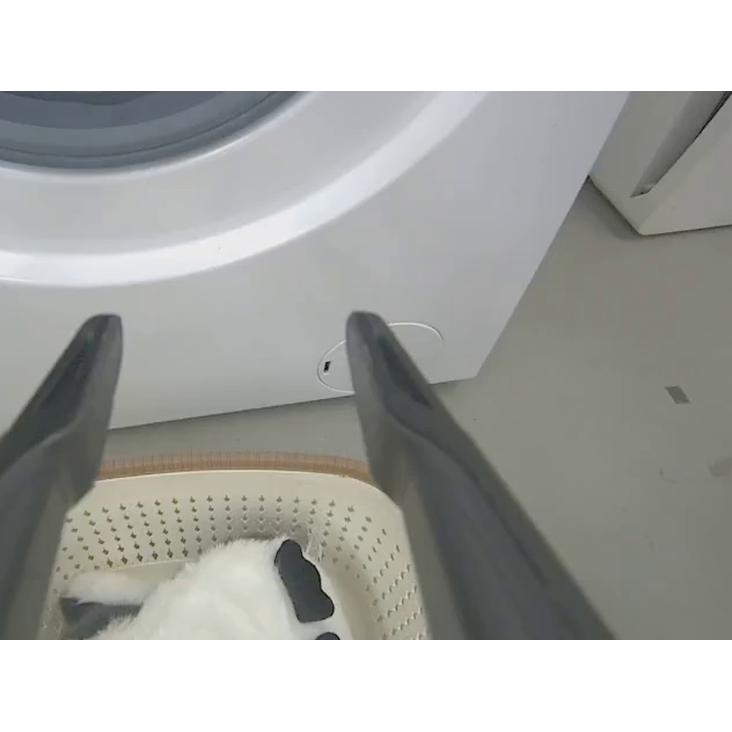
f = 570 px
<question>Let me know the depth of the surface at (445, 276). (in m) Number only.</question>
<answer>0.448</answer>
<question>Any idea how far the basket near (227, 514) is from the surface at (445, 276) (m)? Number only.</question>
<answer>0.241</answer>
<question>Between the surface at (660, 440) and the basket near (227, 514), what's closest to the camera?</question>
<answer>basket near (227, 514)</answer>
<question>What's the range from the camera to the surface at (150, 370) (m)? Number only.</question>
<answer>0.445</answer>
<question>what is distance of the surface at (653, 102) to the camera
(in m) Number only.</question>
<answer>0.704</answer>
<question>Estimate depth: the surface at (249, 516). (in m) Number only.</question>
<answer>0.425</answer>
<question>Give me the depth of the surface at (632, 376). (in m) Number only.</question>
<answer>0.672</answer>
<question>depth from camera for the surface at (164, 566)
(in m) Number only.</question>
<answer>0.461</answer>
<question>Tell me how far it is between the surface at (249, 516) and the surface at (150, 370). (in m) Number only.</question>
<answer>0.139</answer>
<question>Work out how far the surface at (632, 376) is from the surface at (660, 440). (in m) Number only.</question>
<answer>0.074</answer>
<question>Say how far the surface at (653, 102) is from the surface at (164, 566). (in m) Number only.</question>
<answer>0.732</answer>
